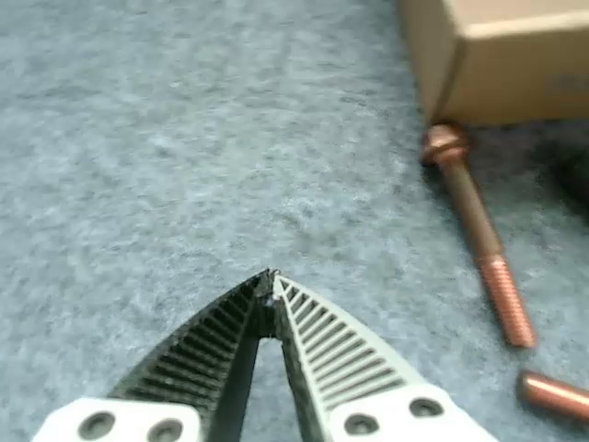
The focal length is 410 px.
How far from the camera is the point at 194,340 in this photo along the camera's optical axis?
97mm

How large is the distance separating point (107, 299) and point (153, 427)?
92mm

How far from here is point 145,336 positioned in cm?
14.6

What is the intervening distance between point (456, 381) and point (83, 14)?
0.697 ft

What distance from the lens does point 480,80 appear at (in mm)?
123

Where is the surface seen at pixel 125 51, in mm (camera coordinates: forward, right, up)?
(179, -72, 72)

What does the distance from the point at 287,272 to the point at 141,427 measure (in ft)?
0.269

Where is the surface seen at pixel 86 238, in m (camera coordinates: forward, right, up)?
(0.158, -0.079, -0.007)

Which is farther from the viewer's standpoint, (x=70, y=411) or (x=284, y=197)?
(x=284, y=197)

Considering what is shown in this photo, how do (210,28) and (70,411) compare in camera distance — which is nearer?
(70,411)

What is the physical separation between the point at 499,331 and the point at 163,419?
10.9cm

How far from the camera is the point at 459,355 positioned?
0.442 ft

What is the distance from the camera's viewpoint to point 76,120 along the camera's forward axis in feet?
0.567

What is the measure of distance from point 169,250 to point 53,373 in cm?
5.8

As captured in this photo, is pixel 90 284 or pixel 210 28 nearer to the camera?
pixel 90 284

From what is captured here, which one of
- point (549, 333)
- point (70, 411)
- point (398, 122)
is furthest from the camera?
point (398, 122)

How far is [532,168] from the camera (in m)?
0.148

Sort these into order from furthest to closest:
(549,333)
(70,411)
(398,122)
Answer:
(398,122)
(549,333)
(70,411)

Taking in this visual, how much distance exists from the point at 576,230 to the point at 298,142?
102 millimetres

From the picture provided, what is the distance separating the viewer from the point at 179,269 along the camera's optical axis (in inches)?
5.96

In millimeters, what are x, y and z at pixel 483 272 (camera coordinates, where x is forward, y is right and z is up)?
(136, 62, -17)

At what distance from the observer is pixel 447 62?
0.119 meters

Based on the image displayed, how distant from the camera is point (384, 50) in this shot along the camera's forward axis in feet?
0.548
